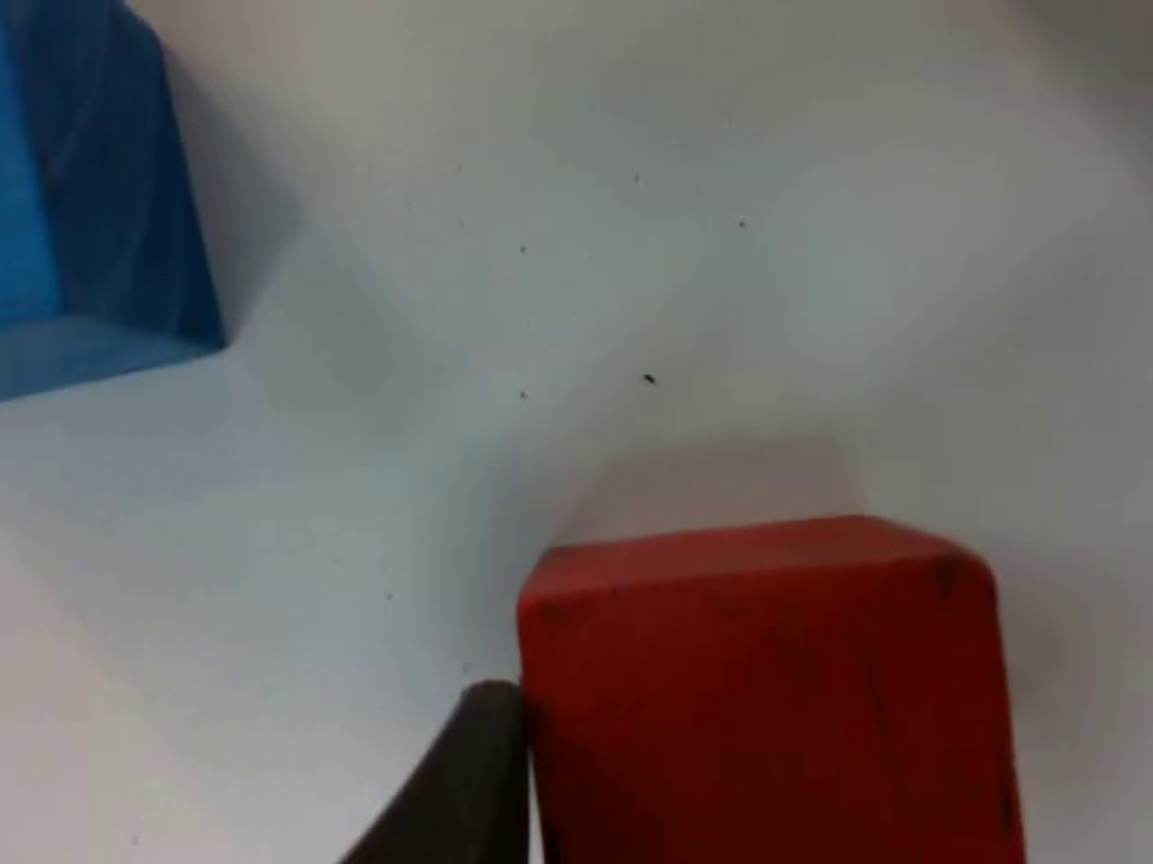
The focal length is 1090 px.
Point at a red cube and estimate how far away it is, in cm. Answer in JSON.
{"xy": [766, 692], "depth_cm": 11.4}
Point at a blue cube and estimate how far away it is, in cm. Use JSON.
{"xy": [81, 200], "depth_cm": 12.6}
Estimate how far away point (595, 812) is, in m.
0.115
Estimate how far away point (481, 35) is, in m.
0.161
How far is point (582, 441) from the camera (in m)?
0.162
